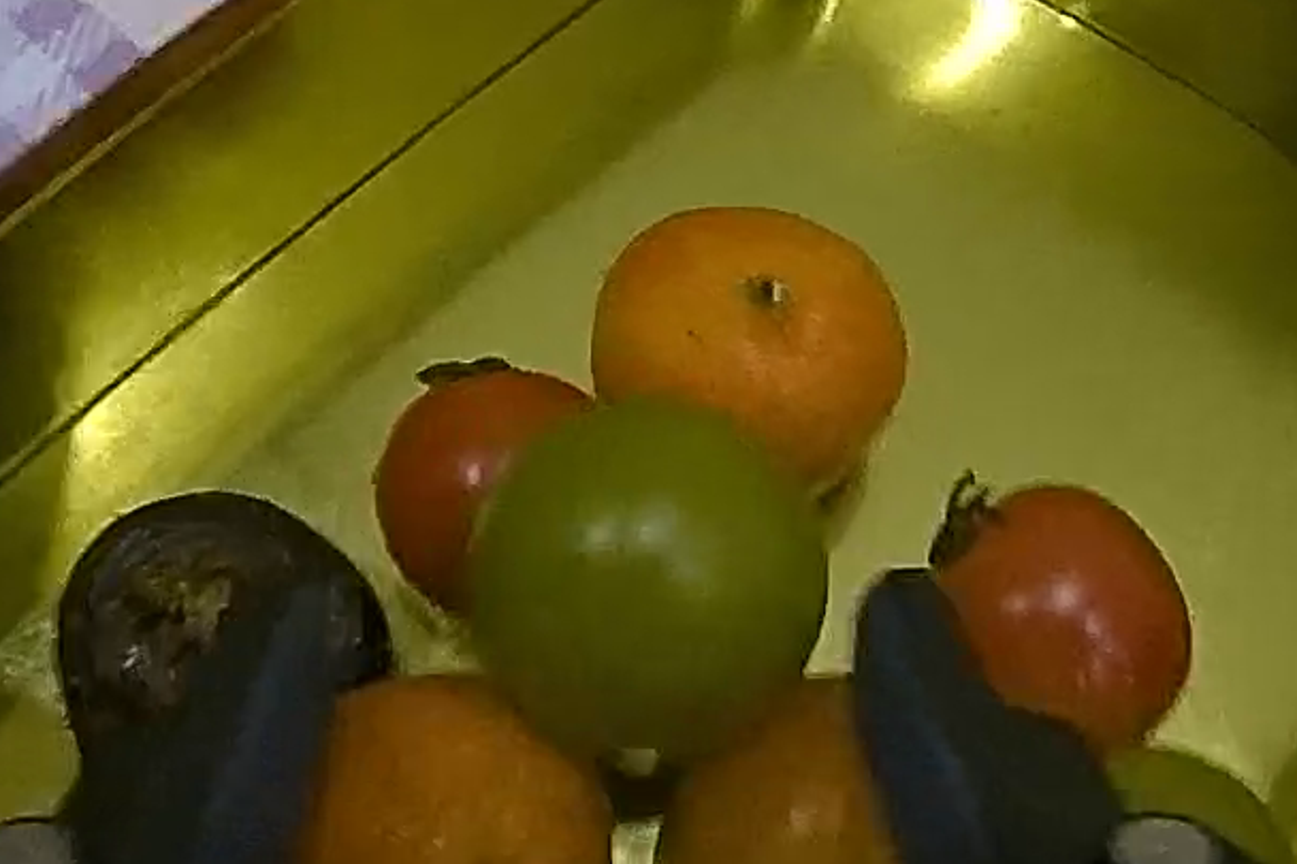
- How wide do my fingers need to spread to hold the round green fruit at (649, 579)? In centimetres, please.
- 3 cm
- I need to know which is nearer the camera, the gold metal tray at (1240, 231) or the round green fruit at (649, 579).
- the round green fruit
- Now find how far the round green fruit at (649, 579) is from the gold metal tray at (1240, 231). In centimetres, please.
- 13 cm
